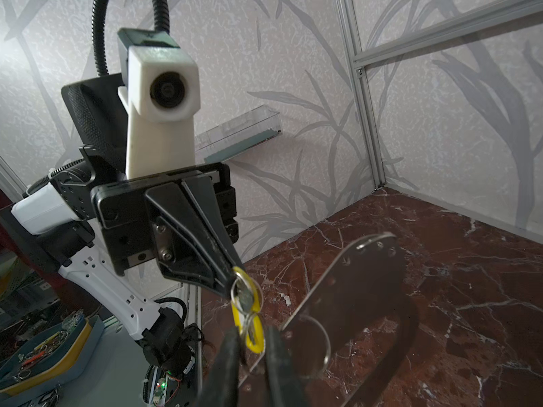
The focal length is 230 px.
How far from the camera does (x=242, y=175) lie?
2.478ft

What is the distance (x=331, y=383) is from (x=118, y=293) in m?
0.413

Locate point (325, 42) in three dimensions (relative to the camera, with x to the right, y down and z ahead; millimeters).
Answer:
(155, -449, 706)

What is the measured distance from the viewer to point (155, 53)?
0.110 metres

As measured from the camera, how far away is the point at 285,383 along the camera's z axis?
0.209 ft

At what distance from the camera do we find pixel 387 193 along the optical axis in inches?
31.29

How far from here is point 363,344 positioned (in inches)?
17.15

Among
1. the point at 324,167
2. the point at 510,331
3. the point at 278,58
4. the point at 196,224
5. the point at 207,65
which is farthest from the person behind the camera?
the point at 324,167

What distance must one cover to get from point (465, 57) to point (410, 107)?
162 millimetres

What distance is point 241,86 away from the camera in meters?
0.672

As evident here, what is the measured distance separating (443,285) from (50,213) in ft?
2.210

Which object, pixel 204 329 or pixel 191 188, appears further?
pixel 204 329

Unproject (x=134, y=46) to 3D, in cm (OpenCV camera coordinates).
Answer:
(-6.8, -7.3, 10.7)

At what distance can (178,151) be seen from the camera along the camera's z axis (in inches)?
6.42

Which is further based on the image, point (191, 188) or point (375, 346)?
point (375, 346)

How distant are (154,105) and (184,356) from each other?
54.1cm

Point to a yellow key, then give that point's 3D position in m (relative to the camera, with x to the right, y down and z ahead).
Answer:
[247,299], at (-0.012, 0.044, 0.111)

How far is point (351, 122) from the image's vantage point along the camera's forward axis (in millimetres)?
811

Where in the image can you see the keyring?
(257,334)
